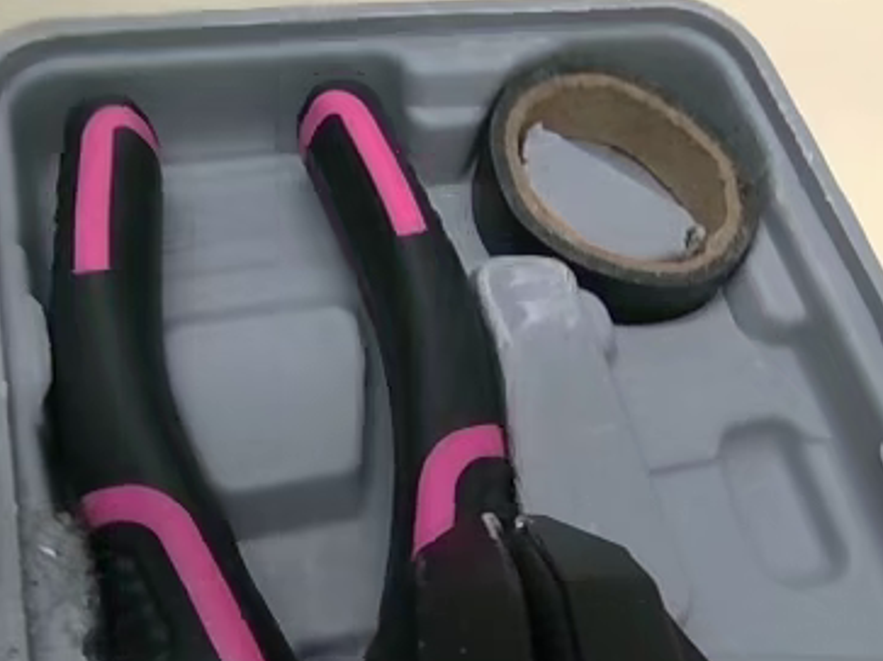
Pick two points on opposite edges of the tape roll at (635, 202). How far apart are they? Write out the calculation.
Physical span ~ 4.2 cm
Edge pixels: (487, 124), (741, 258)
Apparent span = sqrt((741 - 487)**2 + (258 - 124)**2) = 287 px
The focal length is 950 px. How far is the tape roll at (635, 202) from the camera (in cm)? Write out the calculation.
Distance from the camera = focal length * physical span / apparent span = 950 * 4.2 / 287 = 13.9 cm
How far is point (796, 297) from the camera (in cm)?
13.8
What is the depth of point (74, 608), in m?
0.098
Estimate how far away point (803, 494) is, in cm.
13.2
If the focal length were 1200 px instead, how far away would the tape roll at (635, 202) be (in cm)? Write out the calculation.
Distance from the camera = focal length * physical span / apparent span = 1200 * 4.2 / 287 = 17.6 cm
